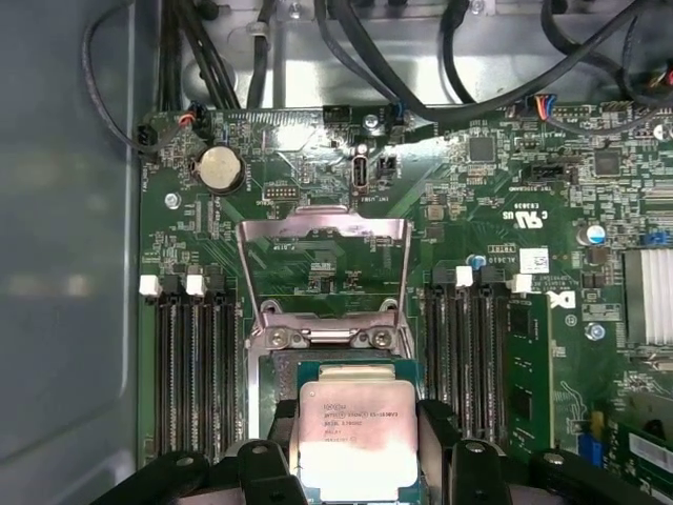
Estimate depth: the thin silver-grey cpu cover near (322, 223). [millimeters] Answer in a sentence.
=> From the viewpoint of this photo, the thin silver-grey cpu cover near (322, 223) is 193 mm away.
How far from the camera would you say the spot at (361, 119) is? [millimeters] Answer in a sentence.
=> Looking through the camera, the spot at (361, 119) is about 197 mm away.
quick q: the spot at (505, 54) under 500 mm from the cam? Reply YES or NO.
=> YES
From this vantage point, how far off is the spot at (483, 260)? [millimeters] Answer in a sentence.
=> Measured from the camera, the spot at (483, 260) is 184 mm away.
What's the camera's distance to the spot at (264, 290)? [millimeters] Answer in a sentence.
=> The camera is separated from the spot at (264, 290) by 194 mm.
